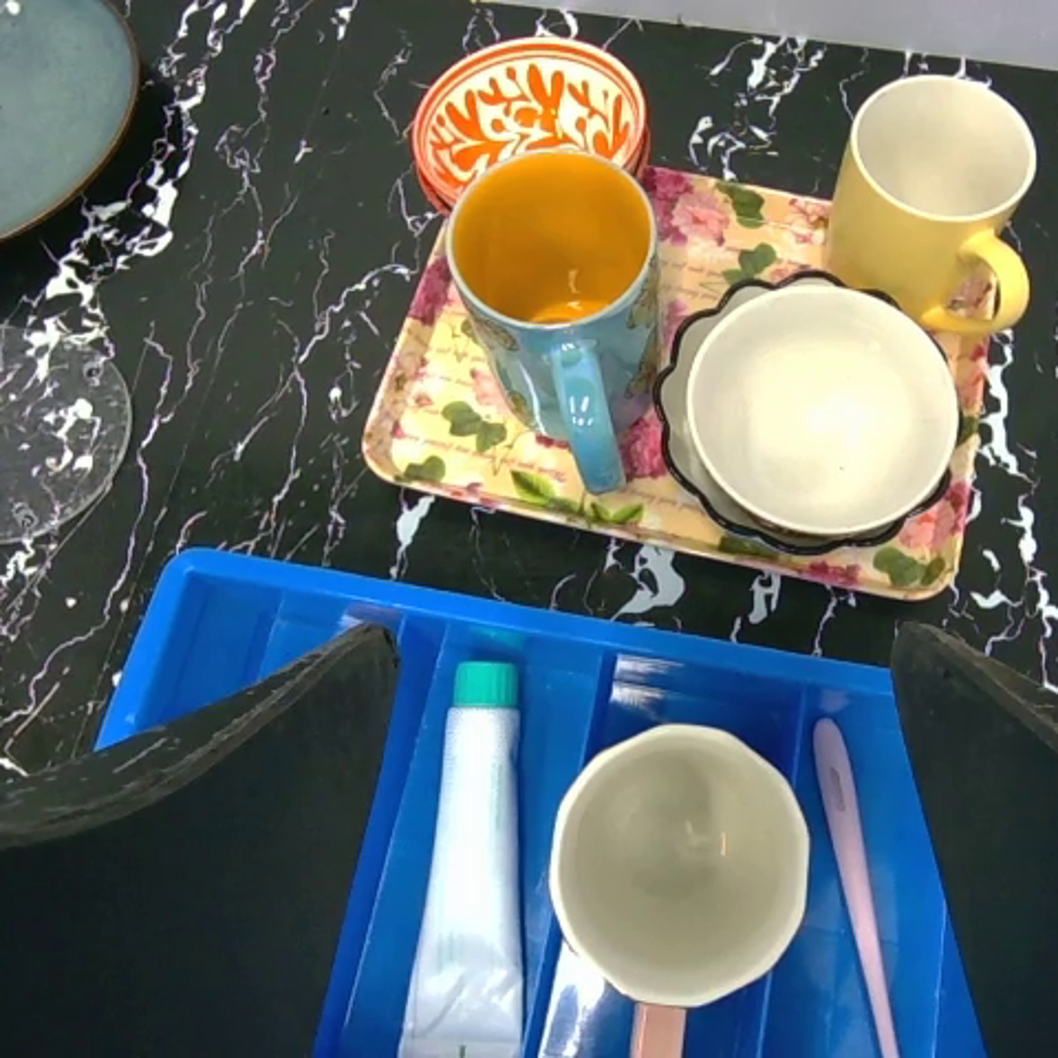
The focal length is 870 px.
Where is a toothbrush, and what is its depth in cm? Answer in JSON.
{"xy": [832, 759], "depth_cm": 37.9}
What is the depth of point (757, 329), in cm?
38.0
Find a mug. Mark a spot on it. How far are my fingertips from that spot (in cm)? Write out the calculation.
Where the fingertips would meet: pixel (646, 651), depth: about 14.9 cm
Mug: pixel (940, 159), depth: about 39.9 cm
Forward = object depth - fingertip depth = 39.9 - 14.9 = 25.0 cm
Right of the fingertips: about 13.4 cm
Down from the fingertips: about -19.6 cm
Distance = sqrt(forward^2 + right^2 + down^2) = sqrt(25.0^2 + 13.4^2 + (-19.6)^2) = 34.5 cm
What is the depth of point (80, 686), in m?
0.405
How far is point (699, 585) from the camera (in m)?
0.420
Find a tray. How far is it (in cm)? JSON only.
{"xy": [230, 618], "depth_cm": 36.7}
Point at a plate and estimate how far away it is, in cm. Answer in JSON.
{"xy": [38, 71], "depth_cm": 50.8}
